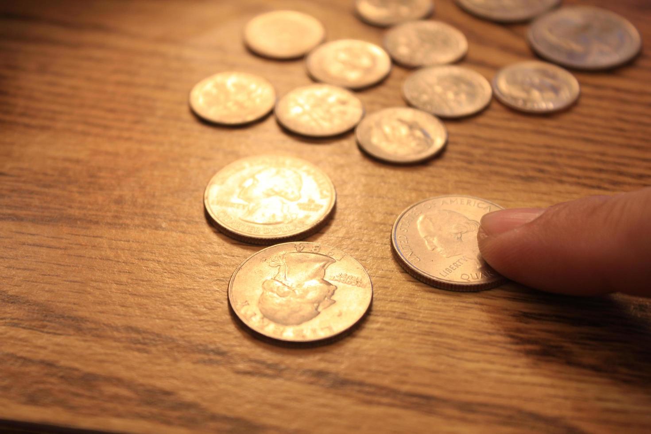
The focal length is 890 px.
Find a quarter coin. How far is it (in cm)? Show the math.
Pixel: (300, 292)
Edges: (228, 292), (372, 291)
Apparent size = √((372 - 228)² + (292 - 291)²) = 144 px
True size ≈ 2.3 cm
Depth = focal length · true size / apparent size = 890 · 2.3 / 144 = 14.2 cm
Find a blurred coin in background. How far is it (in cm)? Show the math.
Pixel: (584, 38)
Edges: (528, 33), (641, 42)
Apparent size = √((641 - 528)² + (42 - 33)²) = 113 px
True size ≈ 2.5 cm
Depth = focal length · true size / apparent size = 890 · 2.5 / 113 = 19.7 cm
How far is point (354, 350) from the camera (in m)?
0.14
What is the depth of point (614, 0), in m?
0.22
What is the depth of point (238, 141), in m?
0.18
